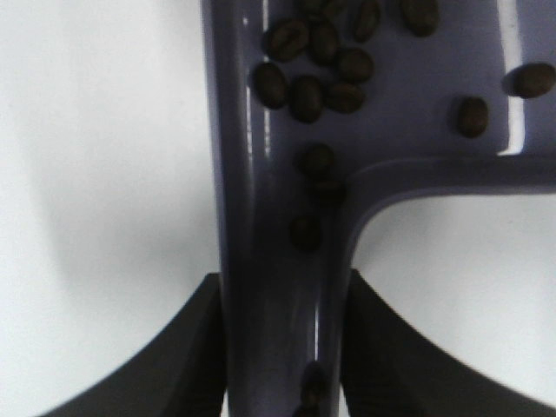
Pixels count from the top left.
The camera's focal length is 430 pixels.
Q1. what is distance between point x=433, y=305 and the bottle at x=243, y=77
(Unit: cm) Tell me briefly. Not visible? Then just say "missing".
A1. missing

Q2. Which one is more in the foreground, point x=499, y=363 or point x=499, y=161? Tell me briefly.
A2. It looks like point x=499, y=161 is nearer.

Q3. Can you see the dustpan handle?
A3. yep

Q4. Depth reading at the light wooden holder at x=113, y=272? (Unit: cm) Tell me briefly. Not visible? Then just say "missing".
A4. missing

